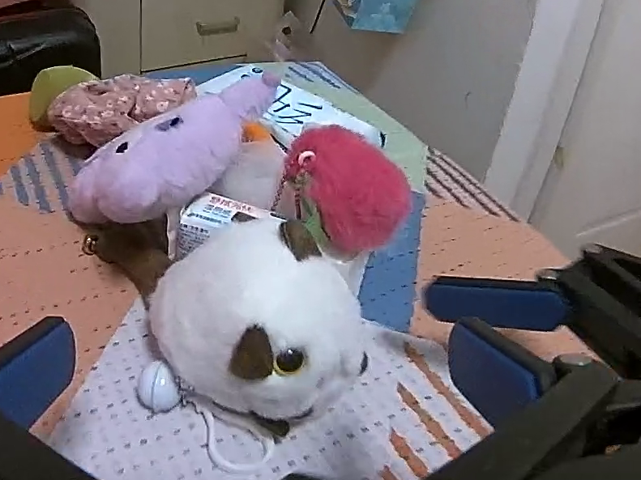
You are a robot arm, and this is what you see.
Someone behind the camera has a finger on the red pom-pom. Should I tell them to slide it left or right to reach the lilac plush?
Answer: left
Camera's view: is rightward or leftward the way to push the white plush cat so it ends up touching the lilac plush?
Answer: leftward
